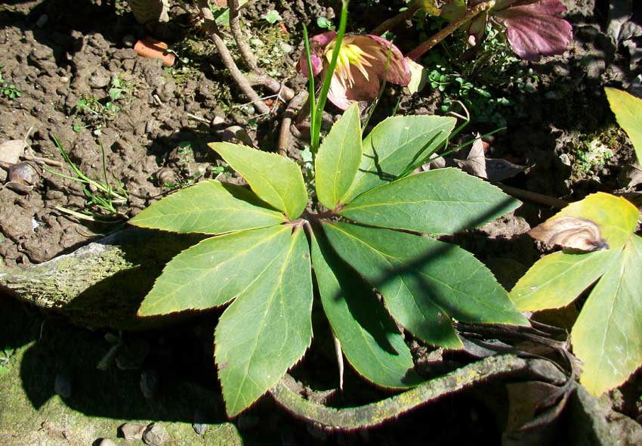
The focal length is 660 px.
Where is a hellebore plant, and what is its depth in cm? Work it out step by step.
Location: (335, 250)
Endpoints: (145, 298), (516, 205)
Span in the image = sqrt((516 - 145)^2 + (298 - 205)^2) = 382 px
Physical span: about 20.7 cm
Depth = focal length * physical span / span in the image = 660 * 20.7 / 382 = 35.8 cm
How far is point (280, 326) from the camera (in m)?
0.346
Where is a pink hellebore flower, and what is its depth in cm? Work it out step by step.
Location: (356, 66)
Endpoints: (299, 60), (409, 72)
Span in the image = sqrt((409 - 299)^2 + (72 - 60)^2) = 111 px
Physical span: about 7.3 cm
Depth = focal length * physical span / span in the image = 660 * 7.3 / 111 = 43.4 cm
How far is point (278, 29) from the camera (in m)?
0.551
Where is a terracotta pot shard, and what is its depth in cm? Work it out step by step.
Location: (154, 51)
Endpoints: (136, 42), (174, 59)
Span in the image = sqrt((174 - 136)^2 + (59 - 42)^2) = 42 px
Physical span: about 3.4 cm
Depth = focal length * physical span / span in the image = 660 * 3.4 / 42 = 53.4 cm
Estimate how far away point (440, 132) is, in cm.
38.1
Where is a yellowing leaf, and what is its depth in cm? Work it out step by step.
Location: (560, 279)
Endpoints: (513, 301), (618, 252)
Span in the image = sqrt((618 - 513)^2 + (301 - 252)^2) = 116 px
Physical span: about 6.5 cm
Depth = focal length * physical span / span in the image = 660 * 6.5 / 116 = 37.0 cm
